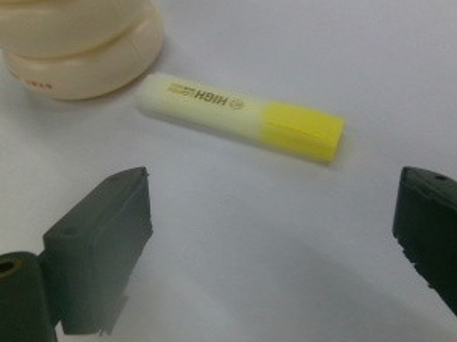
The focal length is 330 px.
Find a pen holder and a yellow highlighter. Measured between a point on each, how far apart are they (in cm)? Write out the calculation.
Pen holder: pixel (75, 31), depth ≈ 17.0 cm
Yellow highlighter: pixel (292, 128), depth ≈ 16.6 cm
Difference in the image plane ≈ 12.3 cm
Depth difference = 17.0 - 16.6 = 0.4 cm
Total distance = √(difference in the image plane² + depth difference²) = √(12.3² + 0.4²) = 12.3 cm
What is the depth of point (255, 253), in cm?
14.4
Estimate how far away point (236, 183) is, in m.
0.166
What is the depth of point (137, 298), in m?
0.137
